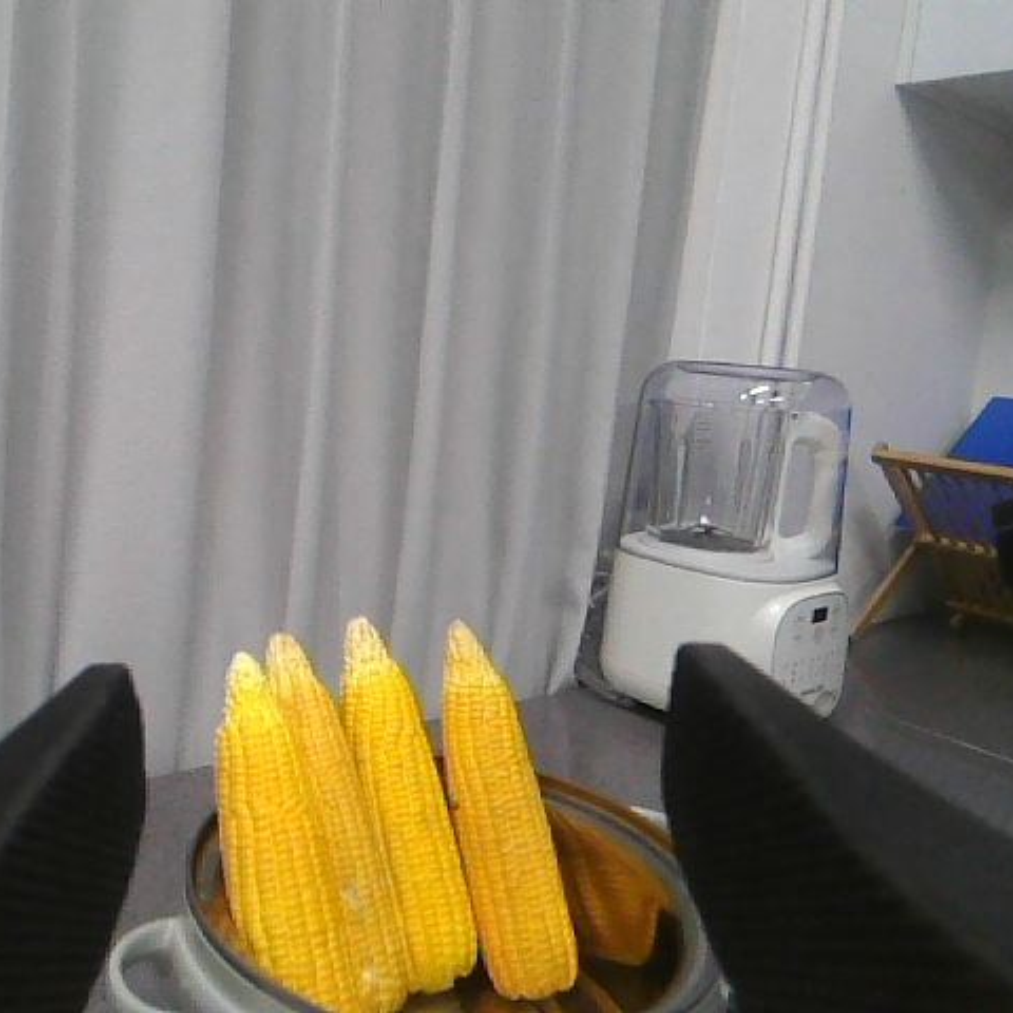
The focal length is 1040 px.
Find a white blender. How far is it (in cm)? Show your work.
Location: (733, 497)
Endpoints: (620, 530), (837, 546)
Size in pixels = √((837 − 620)² + (546 − 530)²) = 218 px
True size ≈ 21.9 cm
Distance from the camera = focal length × true size / size in pixels = 1040 × 21.9 / 218 = 104.5 cm
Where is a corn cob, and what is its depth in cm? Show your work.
Location: (507, 853)
Endpoints: (455, 819), (542, 800)
Size in pixels = √((542 − 455)² + (819 − 800)²) = 89 px
True size ≈ 4.5 cm
Distance from the camera = focal length × true size / size in pixels = 1040 × 4.5 / 89 = 52.6 cm
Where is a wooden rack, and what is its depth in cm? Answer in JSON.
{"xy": [944, 494], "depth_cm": 136.2}
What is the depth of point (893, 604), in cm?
152.1
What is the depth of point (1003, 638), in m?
1.495
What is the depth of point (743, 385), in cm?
102.9
